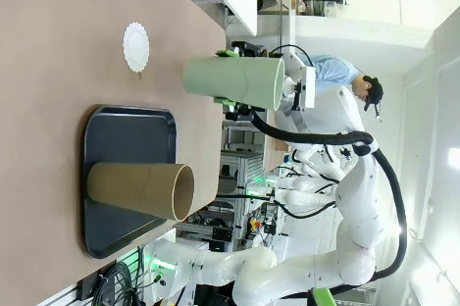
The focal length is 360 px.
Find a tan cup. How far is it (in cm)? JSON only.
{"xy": [153, 189], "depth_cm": 50.1}
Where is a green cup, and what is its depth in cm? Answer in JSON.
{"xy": [251, 81], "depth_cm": 54.1}
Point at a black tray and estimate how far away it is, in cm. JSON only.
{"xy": [121, 133], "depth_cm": 63.1}
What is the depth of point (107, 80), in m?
0.57
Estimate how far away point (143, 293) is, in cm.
107.5
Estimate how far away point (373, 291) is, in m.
4.72
